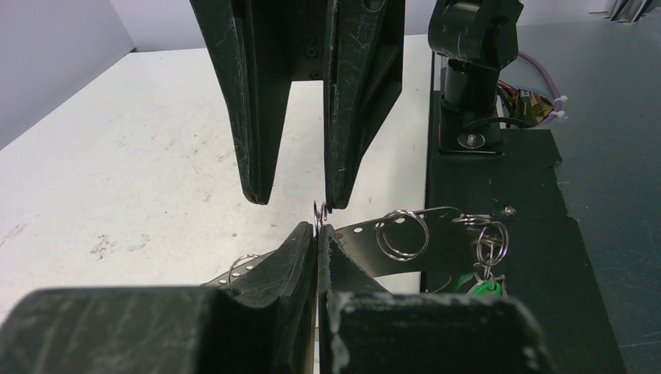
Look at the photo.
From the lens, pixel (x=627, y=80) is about 442 mm away.
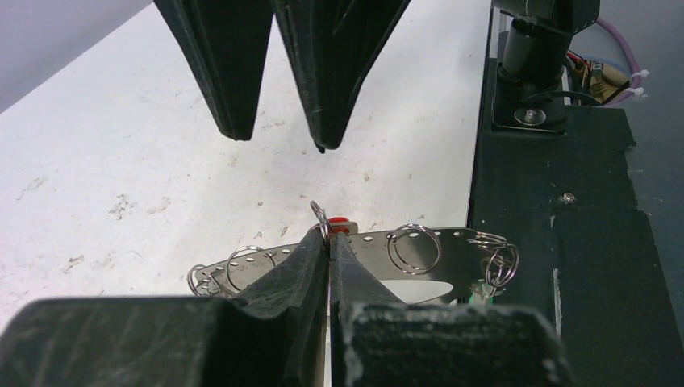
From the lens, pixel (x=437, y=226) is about 303 mm away.
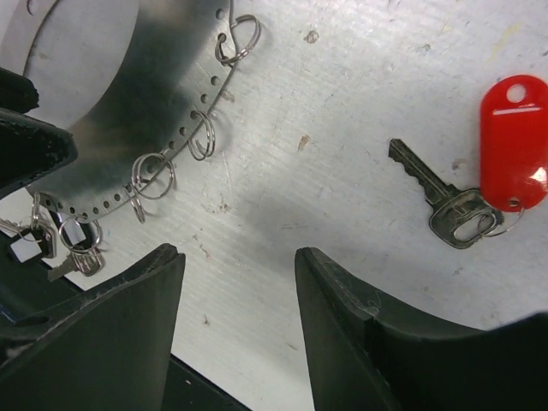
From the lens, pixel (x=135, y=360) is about 87 mm away.
